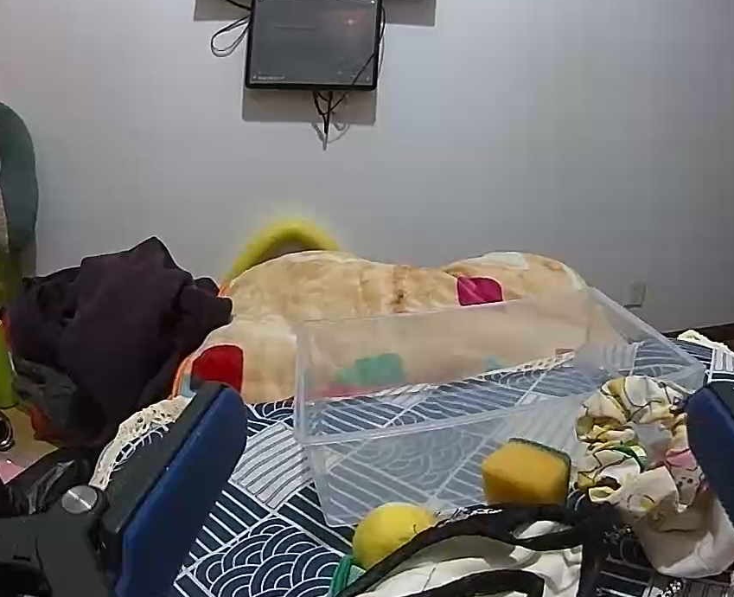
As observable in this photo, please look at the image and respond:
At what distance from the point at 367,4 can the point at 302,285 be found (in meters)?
0.973

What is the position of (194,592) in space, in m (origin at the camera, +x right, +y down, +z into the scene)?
(-0.105, 0.166, 0.258)

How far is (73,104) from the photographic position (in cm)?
145.4

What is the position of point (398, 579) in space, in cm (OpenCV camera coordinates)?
(0.8, 12.0, 20.4)

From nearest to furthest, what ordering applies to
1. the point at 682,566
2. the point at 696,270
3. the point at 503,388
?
the point at 682,566 → the point at 503,388 → the point at 696,270

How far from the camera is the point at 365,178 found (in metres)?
1.643

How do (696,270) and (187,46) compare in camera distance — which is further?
(696,270)

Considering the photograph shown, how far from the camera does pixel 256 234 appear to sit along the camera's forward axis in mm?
1662

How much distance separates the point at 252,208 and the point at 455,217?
661 millimetres

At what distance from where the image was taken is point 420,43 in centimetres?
151.9

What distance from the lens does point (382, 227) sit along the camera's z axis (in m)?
1.700

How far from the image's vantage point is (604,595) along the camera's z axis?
22.7 centimetres

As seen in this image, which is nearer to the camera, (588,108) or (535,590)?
(535,590)

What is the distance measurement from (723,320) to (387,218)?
5.231 ft

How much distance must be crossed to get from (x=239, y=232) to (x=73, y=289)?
0.867 meters

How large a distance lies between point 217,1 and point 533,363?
1.490 metres

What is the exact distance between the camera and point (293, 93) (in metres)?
1.534

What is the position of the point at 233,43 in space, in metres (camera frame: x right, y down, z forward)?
(-0.437, -0.755, 1.463)

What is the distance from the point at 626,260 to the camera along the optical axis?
1.839m

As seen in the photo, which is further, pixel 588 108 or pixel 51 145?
pixel 588 108

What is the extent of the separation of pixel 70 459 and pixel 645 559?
0.693 metres

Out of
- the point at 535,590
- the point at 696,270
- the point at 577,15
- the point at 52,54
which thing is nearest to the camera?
the point at 535,590

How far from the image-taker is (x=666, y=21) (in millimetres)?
1550
